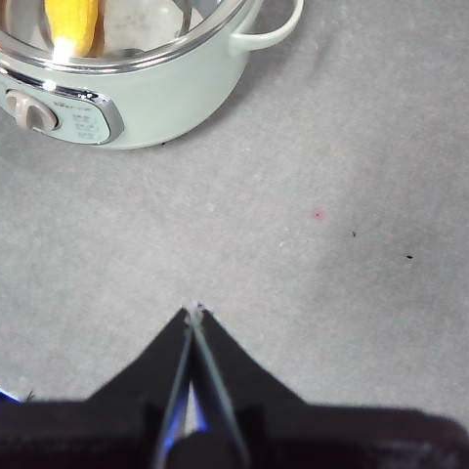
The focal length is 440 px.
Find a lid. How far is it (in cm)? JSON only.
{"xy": [122, 29], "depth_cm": 40.0}
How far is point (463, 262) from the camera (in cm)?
40.3
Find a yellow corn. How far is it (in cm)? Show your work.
Location: (70, 27)
Opposite edges: (49, 30), (96, 30)
Apparent size = 96 − 49 = 47 px
Real size ≈ 3.6 cm
Depth = focal length × real size ÷ apparent size = 440 × 3.6 ÷ 47 = 33.7 cm
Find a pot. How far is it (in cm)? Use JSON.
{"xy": [151, 93], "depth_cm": 31.5}
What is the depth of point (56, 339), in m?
0.374
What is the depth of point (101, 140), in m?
0.350
